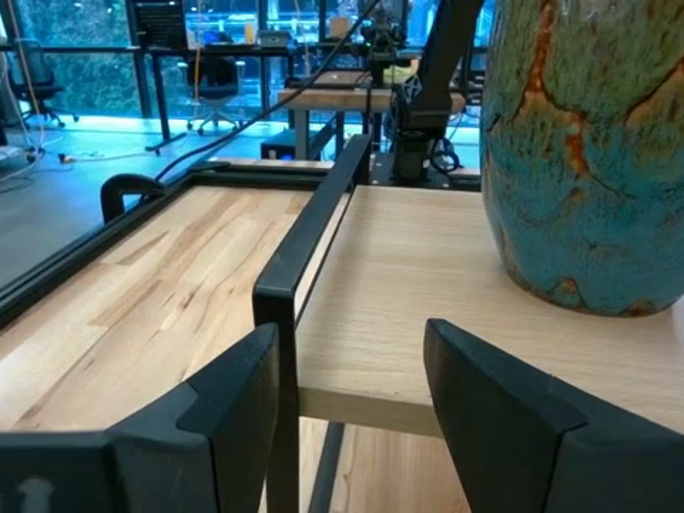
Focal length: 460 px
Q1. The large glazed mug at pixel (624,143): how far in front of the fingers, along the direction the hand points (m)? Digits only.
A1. 0.028

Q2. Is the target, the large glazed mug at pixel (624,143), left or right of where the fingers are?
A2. right

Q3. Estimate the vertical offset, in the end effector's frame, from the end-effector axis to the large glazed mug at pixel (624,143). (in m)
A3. up: 0.043

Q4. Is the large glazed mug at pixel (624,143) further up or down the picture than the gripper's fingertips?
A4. up

